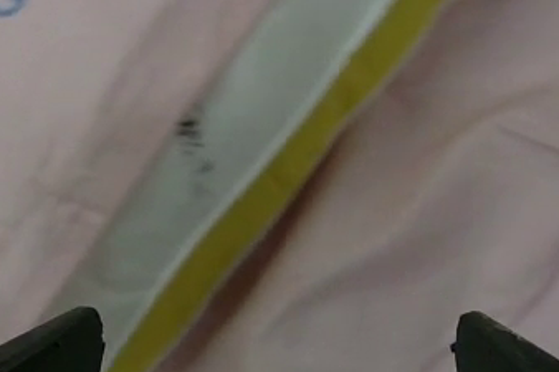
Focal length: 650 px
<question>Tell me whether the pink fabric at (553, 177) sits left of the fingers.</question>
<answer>no</answer>
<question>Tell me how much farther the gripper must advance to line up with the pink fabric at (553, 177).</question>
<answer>4.2 inches</answer>
